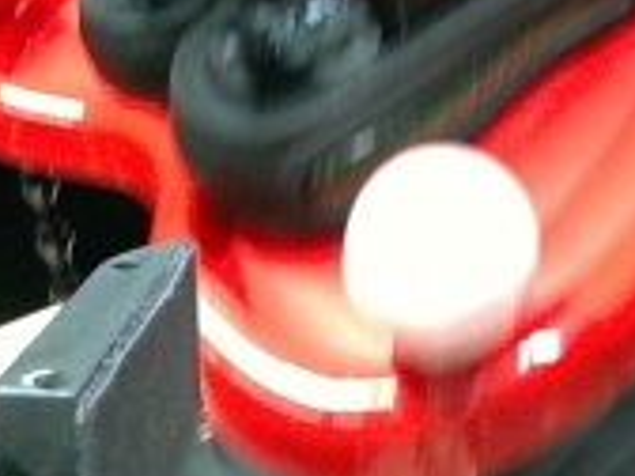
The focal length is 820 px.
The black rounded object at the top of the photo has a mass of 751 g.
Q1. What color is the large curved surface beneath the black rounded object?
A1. Red

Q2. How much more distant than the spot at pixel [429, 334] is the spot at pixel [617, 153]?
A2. 47 mm

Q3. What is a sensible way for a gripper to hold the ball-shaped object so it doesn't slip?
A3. Grip both sides at its widest part

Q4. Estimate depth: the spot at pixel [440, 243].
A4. 120 mm

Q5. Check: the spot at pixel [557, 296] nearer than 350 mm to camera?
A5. yes

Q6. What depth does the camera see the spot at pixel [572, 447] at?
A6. 344 mm

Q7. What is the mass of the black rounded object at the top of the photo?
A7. Its mass is 751 g.

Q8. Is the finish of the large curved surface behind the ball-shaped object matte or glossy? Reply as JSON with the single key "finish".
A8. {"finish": "glossy"}

